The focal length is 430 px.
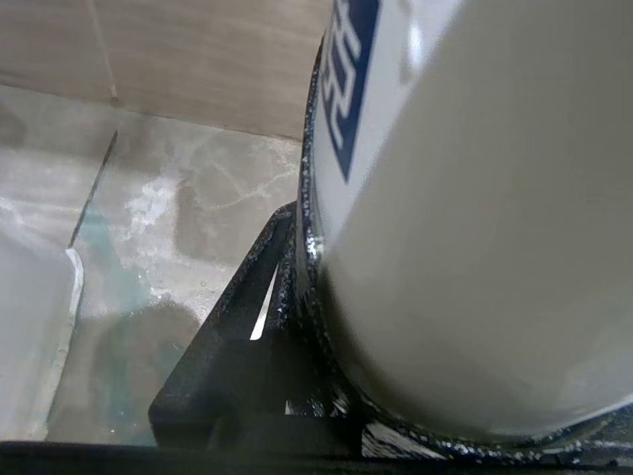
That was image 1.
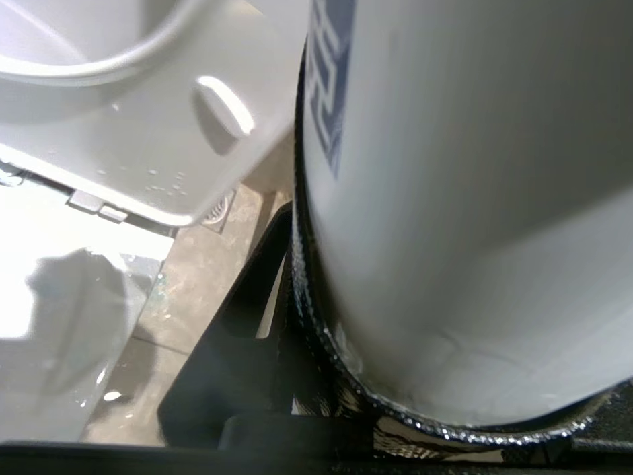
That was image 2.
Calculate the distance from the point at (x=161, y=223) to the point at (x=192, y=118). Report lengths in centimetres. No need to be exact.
13 centimeters.
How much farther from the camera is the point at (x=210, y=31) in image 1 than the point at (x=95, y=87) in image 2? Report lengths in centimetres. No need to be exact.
8 centimeters.
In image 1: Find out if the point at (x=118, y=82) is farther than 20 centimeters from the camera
Yes.
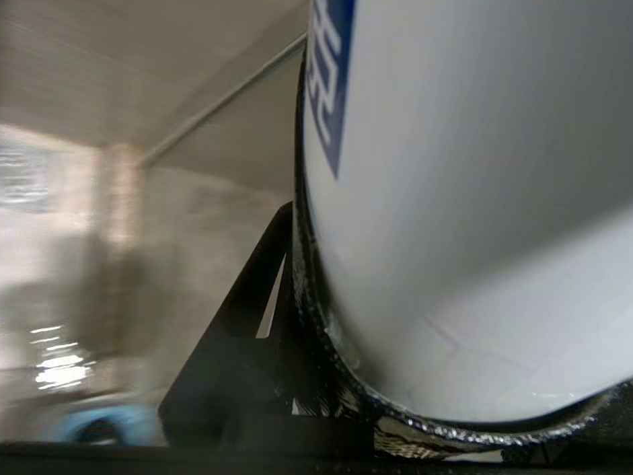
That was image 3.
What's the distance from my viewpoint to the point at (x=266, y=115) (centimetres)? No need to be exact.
63 centimeters.
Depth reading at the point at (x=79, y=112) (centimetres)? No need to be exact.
68 centimeters.
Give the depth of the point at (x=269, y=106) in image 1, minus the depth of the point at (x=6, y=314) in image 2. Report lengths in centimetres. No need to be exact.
6 centimeters.
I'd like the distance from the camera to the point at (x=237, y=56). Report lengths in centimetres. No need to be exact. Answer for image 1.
35 centimeters.
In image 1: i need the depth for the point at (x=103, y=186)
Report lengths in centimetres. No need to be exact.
37 centimeters.
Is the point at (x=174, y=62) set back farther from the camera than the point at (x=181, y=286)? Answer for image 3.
No.
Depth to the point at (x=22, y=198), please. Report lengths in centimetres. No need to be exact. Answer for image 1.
35 centimeters.
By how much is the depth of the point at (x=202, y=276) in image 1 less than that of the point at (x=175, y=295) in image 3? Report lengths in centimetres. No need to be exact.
49 centimeters.
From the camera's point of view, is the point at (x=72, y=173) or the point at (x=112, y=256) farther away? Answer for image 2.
The point at (x=112, y=256).
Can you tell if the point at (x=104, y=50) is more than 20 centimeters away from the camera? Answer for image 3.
Yes.
